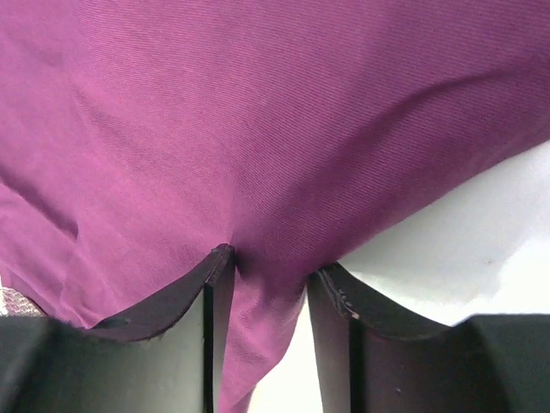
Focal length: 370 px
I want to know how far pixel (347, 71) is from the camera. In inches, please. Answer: Roughly 4.2 inches.
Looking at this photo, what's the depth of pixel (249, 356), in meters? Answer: Roughly 0.172 meters.
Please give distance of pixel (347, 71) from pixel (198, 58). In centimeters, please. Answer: Roughly 5.9 centimeters.
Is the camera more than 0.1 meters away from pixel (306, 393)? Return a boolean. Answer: True
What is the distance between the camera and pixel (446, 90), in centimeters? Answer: Roughly 9.5 centimeters.
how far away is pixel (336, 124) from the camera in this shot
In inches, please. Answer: Roughly 4.4 inches.
